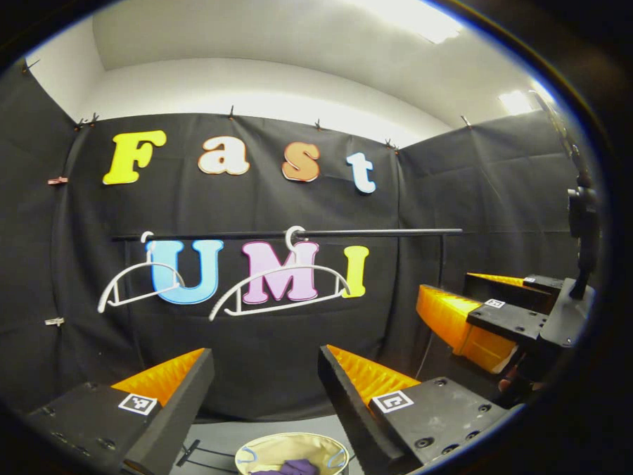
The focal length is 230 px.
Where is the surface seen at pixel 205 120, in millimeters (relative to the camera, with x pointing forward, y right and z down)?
(894, -520, -689)

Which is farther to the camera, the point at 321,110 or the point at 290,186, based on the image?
the point at 321,110

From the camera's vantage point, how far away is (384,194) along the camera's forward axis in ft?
4.323

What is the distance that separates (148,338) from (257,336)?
19.67 inches

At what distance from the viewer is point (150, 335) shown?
678mm

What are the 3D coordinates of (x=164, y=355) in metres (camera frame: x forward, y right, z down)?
(0.692, -0.636, 0.606)

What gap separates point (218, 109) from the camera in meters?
0.982

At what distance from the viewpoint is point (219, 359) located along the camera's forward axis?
0.799m

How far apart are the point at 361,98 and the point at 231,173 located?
1.599 meters

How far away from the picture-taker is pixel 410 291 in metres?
1.227

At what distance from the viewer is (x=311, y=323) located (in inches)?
39.67

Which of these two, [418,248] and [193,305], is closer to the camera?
[193,305]

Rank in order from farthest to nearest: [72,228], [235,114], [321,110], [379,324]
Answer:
1. [321,110]
2. [379,324]
3. [235,114]
4. [72,228]

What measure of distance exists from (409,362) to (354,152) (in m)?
1.447

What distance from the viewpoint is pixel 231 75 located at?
1.266 meters

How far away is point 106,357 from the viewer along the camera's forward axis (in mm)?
548

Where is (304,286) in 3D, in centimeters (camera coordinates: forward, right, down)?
(102.0, -5.1, 25.8)

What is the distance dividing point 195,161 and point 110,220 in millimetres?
496

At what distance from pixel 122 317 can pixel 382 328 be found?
1.413 meters

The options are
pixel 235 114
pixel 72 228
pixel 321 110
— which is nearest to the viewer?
pixel 72 228

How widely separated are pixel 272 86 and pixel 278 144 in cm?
88.8

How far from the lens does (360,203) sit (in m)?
1.225
